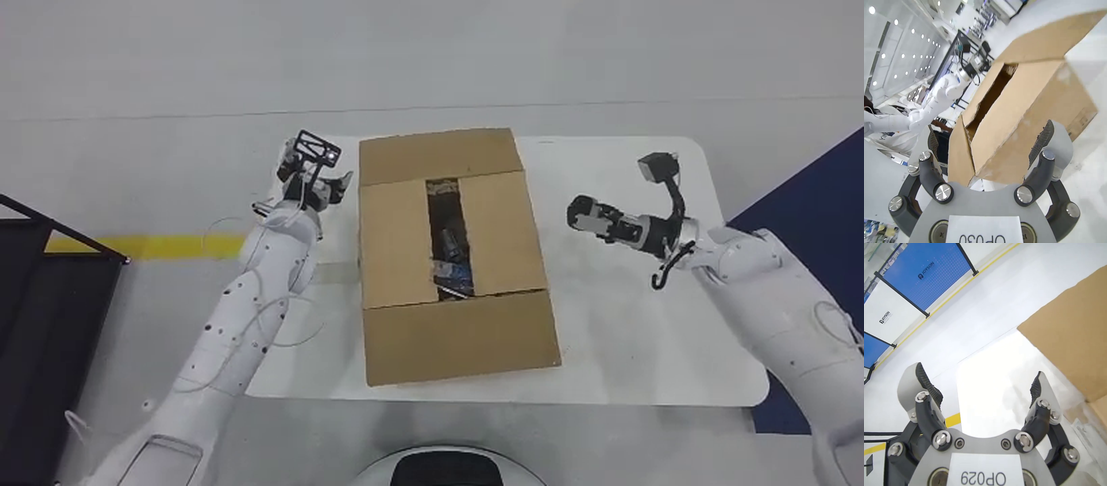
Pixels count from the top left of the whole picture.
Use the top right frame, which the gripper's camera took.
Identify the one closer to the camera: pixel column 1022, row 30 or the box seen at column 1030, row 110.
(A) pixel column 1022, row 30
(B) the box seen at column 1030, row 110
B
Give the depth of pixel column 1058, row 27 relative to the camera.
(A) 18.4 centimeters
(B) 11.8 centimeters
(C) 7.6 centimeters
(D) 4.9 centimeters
A
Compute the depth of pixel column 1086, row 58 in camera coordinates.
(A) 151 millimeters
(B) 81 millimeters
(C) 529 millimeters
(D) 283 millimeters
D
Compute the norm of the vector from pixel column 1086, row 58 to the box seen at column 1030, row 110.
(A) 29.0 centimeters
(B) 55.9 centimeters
A
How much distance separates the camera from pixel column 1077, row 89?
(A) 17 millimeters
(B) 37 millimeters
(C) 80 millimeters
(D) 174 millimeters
D
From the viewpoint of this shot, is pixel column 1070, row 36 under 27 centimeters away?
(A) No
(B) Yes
B
